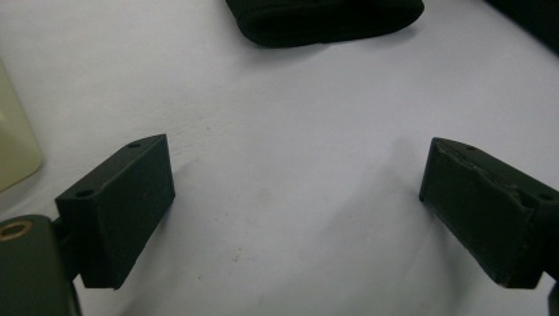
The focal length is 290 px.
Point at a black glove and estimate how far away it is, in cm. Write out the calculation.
Location: (280, 23)
Opposite edges: (237, 23), (409, 23)
Apparent size = 409 - 237 = 172 px
True size ≈ 8.4 cm
Distance from the camera = focal length × true size / apparent size = 290 × 8.4 / 172 = 14.2 cm
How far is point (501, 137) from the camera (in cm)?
11.4
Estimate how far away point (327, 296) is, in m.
0.085
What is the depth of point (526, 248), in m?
0.059
